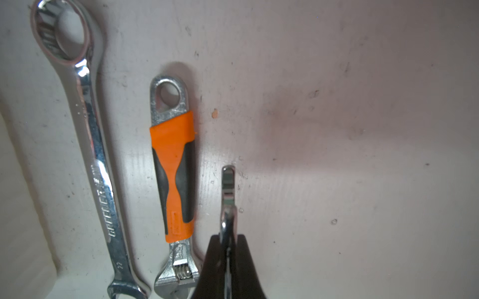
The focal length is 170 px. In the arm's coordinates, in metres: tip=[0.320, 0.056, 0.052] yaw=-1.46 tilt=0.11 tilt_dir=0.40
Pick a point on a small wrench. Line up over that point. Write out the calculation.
Small wrench: at (172, 132)
Going straight down, the gripper lands at: (235, 197)
Offset right in the image: about -0.040 m
Offset up in the image: about 0.053 m
Image right, in the arm's axes = (cos(yaw), sin(yaw)) = (cos(-1.46), sin(-1.46)) = (0.111, -0.994)
Image up, in the arm's axes = (-sin(yaw), cos(yaw)) = (0.994, 0.111)
Move = offset right * image right + offset up * image up = -0.040 * (0.111, -0.994) + 0.053 * (0.994, 0.111) = (0.048, 0.046) m
Target = tip + move = (0.320, 0.056) + (0.048, 0.046) = (0.368, 0.102) m
Distance to move = sqrt(0.048^2 + 0.046^2) = 0.066 m
Lined up to begin with (within 0.02 m)? 0.066 >= 0.02, so no
